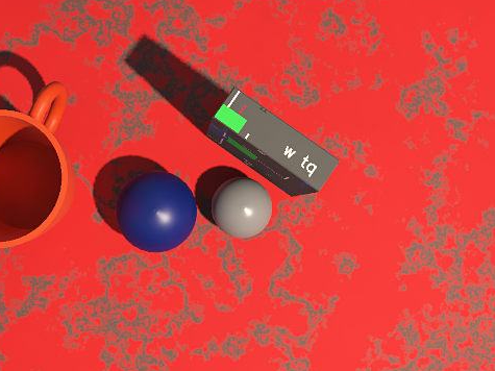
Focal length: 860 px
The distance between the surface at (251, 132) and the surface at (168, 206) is 94 mm.
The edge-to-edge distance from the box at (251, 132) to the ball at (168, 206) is 37 mm.
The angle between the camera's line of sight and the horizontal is 85 deg.
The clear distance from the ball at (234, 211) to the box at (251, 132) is 7 mm.
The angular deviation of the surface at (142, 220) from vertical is 67 deg.
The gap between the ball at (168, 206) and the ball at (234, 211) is 10 mm.
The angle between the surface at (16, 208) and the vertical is 90 deg.
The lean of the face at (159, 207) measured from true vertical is 82 deg.
